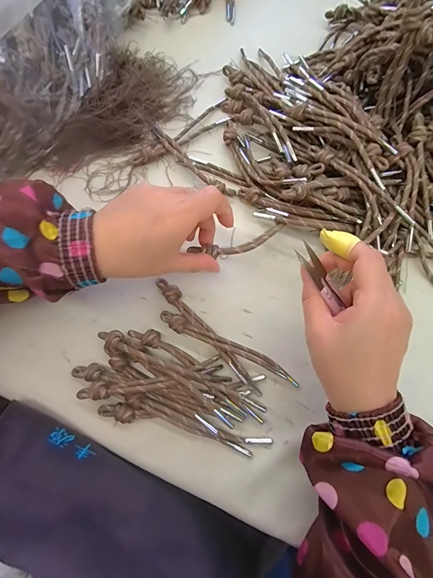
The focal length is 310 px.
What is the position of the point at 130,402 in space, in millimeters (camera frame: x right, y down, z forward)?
(-75, 99, 265)

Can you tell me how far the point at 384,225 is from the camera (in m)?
0.298

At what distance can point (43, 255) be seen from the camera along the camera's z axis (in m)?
0.222

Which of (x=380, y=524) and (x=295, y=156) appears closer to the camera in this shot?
(x=380, y=524)

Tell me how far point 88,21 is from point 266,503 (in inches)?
21.10

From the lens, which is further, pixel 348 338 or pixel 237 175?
pixel 237 175

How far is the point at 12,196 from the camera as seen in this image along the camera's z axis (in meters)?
0.218

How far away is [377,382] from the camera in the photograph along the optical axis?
8.22 inches

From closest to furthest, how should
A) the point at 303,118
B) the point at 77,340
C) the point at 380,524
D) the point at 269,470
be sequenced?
the point at 380,524 < the point at 269,470 < the point at 77,340 < the point at 303,118

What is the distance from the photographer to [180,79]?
15.50 inches

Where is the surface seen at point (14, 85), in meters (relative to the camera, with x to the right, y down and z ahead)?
(-0.200, -0.201, 0.302)

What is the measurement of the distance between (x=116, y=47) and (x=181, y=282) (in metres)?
0.318

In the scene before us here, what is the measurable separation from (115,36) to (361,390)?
1.570 feet

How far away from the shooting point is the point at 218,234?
0.328 metres

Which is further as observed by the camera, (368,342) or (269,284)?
(269,284)

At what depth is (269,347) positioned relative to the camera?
306 millimetres

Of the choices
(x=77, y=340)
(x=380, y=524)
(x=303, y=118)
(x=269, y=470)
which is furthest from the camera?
(x=303, y=118)

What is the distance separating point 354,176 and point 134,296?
0.253m

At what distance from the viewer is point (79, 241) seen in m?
0.228

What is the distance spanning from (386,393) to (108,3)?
0.516 metres

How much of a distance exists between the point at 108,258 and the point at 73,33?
30.3 centimetres

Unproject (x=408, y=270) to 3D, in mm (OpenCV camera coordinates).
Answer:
(205, -20, 326)

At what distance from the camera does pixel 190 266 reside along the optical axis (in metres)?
0.275
